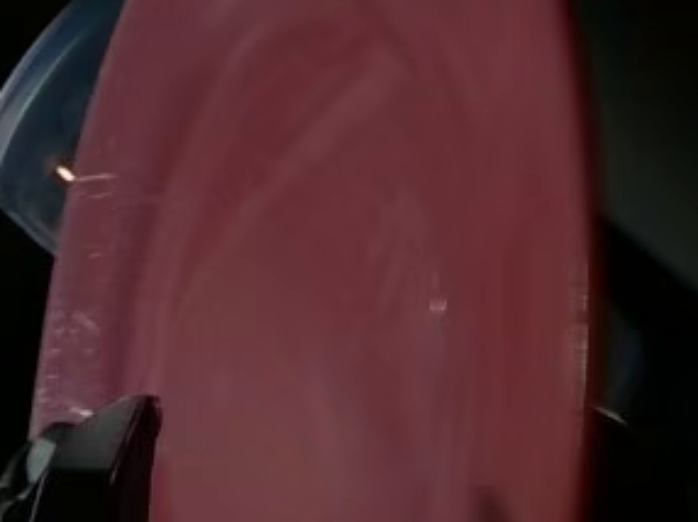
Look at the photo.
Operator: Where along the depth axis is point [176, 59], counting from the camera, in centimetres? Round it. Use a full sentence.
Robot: The camera sees point [176, 59] at a depth of 21 cm.
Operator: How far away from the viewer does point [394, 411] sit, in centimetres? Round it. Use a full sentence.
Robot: Looking through the camera, point [394, 411] is about 14 cm away.
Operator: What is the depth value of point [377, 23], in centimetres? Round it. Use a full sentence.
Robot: From the lens, point [377, 23] is about 15 cm away.
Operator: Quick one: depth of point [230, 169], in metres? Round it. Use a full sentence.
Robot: In this image, the depth of point [230, 169] is roughly 0.20 m.
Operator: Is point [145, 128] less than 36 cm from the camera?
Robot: yes
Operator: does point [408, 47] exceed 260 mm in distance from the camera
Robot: no
